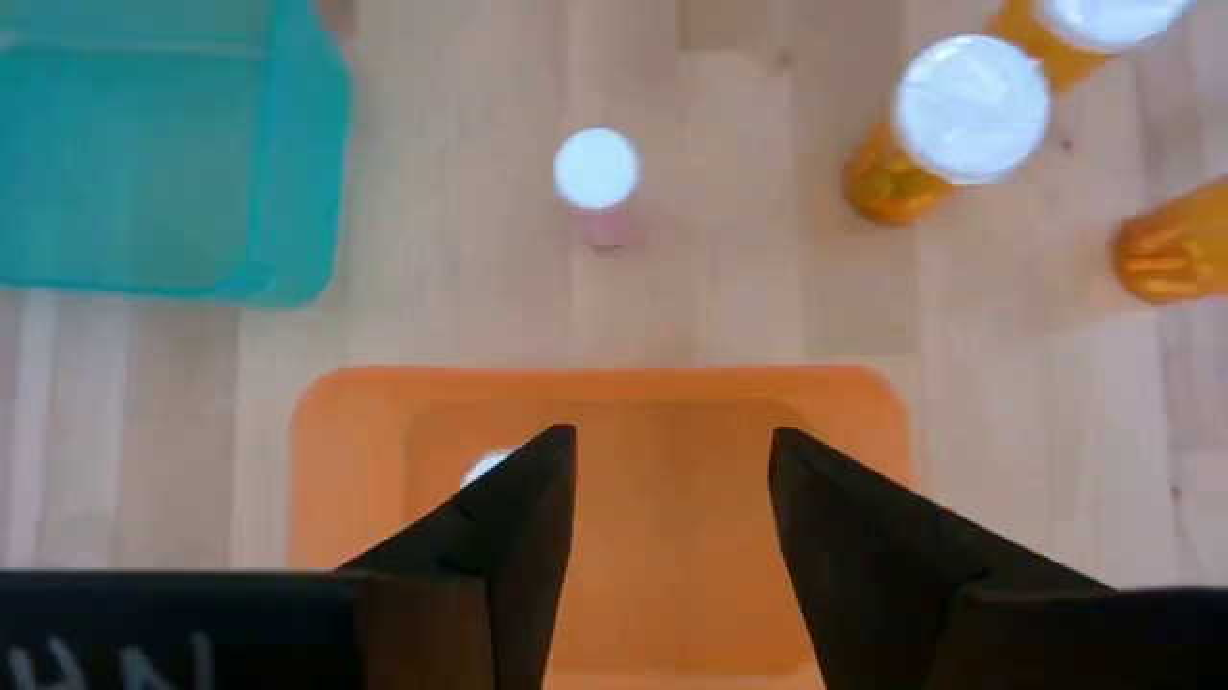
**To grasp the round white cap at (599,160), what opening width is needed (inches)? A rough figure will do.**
1 inch.

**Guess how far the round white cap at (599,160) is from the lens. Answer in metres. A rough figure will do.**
0.20 metres.

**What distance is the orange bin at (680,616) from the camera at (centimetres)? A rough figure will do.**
25 centimetres.

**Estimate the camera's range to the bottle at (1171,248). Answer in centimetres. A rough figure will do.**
23 centimetres.

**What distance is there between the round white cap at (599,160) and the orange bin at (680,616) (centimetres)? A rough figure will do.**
18 centimetres.

